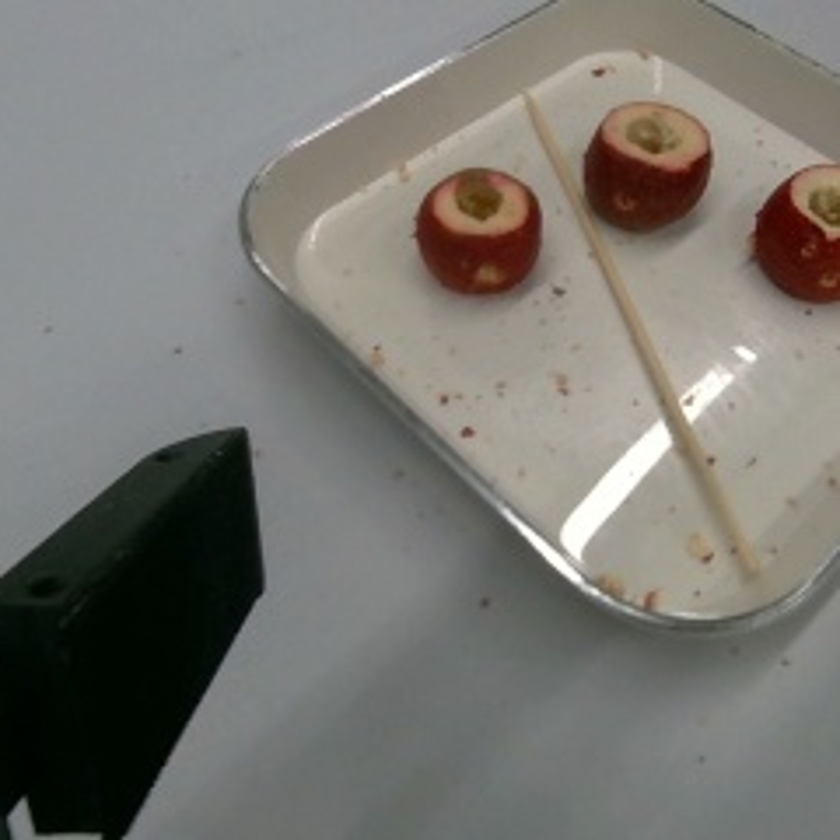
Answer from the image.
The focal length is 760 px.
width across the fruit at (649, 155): 1.1 inches.
